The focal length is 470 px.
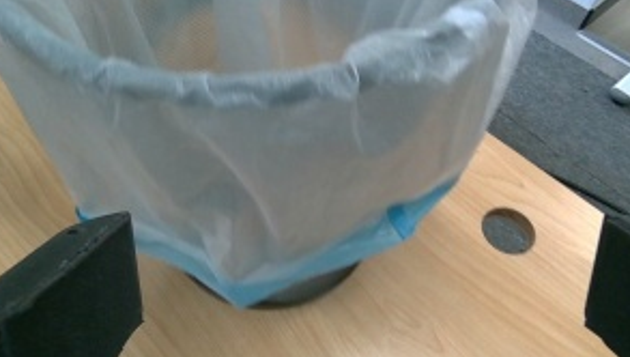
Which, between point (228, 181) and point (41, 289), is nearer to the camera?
point (41, 289)

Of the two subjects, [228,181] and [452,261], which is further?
[452,261]

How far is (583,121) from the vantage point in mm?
1311

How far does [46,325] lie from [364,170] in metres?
0.128

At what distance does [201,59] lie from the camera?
38.3 centimetres

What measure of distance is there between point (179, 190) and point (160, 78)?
0.056 m

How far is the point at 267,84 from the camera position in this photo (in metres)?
0.145

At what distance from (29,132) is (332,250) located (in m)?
0.378

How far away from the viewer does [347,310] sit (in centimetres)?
37.7

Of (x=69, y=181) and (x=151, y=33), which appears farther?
(x=151, y=33)

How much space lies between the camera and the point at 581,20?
1502 millimetres

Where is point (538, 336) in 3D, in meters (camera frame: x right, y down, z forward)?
(0.181, 0.128, 0.368)

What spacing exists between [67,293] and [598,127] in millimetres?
1491

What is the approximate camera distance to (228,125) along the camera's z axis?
149mm

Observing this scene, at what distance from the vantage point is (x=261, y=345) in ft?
1.180

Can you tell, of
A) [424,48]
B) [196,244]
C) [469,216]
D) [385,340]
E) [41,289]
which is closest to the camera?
[41,289]

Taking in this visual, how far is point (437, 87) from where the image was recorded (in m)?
0.158

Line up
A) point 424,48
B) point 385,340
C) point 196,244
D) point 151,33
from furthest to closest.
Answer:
point 385,340 → point 151,33 → point 196,244 → point 424,48

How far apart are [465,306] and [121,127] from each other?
0.317 meters

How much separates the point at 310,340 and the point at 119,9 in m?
0.269

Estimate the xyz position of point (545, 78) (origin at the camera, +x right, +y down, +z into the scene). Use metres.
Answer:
(0.692, -0.300, 1.408)

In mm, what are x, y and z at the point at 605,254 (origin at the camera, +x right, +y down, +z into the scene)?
(55, 14, 86)

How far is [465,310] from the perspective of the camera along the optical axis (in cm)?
37.9
